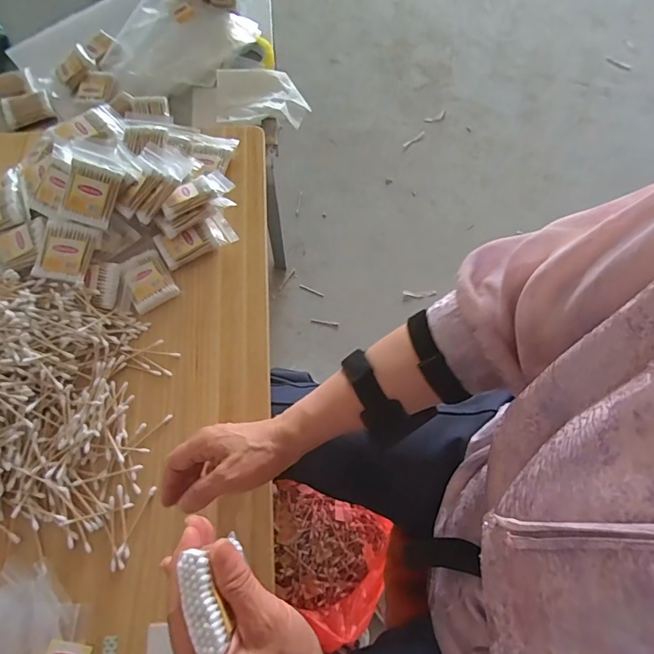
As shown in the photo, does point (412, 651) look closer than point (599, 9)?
Yes

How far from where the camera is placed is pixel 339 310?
1.120 metres

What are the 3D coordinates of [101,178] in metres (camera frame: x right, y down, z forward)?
(-0.275, -0.182, 0.547)

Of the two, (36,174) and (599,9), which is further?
(599,9)

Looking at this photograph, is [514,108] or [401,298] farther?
[514,108]

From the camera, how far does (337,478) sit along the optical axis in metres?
0.538

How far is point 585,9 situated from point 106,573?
1889 mm

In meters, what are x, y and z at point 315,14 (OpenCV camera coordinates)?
(-0.037, -1.005, 1.441)

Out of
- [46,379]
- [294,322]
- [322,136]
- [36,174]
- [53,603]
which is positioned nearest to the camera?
[53,603]

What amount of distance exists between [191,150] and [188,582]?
0.573 m

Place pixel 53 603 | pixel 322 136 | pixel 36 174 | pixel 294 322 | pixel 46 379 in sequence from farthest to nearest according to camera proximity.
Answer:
1. pixel 322 136
2. pixel 294 322
3. pixel 36 174
4. pixel 46 379
5. pixel 53 603

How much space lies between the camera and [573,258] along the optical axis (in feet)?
0.877

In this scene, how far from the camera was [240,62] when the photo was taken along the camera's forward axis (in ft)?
2.502

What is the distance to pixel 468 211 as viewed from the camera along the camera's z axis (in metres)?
1.193

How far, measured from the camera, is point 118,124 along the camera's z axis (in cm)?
63.3

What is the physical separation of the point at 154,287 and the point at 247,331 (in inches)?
5.10

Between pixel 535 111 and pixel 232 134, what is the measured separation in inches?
41.36

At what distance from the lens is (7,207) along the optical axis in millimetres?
565

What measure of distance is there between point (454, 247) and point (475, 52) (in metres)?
0.707

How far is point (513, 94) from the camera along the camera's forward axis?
1342mm

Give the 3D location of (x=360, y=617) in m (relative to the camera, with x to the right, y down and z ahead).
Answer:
(0.055, 0.476, 0.734)

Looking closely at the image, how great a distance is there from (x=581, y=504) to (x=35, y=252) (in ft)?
2.019

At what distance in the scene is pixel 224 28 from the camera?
794 mm
